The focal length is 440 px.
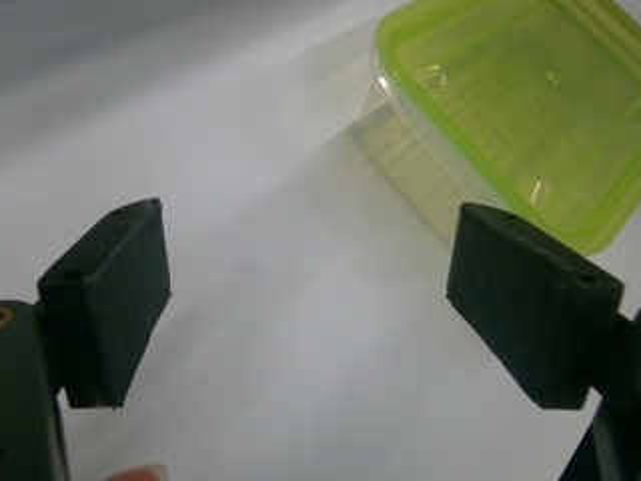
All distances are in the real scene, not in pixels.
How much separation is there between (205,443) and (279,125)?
0.128 meters

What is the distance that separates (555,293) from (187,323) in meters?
0.108

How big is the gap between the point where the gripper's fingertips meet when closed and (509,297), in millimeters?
49

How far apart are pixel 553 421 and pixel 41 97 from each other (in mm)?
235

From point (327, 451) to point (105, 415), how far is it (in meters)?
0.071

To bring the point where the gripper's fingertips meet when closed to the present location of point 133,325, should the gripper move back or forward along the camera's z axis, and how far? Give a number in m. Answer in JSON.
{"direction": "back", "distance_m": 0.025}

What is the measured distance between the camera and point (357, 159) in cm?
19.7

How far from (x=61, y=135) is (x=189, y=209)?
0.054m

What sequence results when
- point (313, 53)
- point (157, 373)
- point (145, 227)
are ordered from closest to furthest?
point (145, 227)
point (157, 373)
point (313, 53)

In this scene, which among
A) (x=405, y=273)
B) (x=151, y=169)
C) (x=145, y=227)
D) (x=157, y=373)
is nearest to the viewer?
(x=145, y=227)

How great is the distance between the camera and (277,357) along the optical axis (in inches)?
5.89

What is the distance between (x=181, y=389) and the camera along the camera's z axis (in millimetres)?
134

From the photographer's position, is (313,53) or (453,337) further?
(313,53)

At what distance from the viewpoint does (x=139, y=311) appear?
86 mm

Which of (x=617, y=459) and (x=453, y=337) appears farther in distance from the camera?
(x=453, y=337)

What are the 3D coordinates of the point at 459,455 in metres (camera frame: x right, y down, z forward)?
(0.049, 0.077, 0.160)

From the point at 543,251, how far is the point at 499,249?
1.1cm

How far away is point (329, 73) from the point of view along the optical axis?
212 mm

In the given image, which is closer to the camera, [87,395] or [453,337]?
[87,395]

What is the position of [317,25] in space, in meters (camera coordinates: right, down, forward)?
(-0.002, -0.110, 0.222)

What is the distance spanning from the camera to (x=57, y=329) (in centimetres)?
6.8

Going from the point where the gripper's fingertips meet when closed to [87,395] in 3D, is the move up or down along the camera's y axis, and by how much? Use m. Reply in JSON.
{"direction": "down", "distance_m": 0.032}

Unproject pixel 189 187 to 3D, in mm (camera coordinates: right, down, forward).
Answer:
(-50, -20, 162)

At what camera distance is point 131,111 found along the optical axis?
6.49 inches

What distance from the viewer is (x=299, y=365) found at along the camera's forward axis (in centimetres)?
15.2

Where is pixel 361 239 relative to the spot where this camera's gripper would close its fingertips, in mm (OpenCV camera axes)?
(22, 4, 73)

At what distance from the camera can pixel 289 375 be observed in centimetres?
14.9
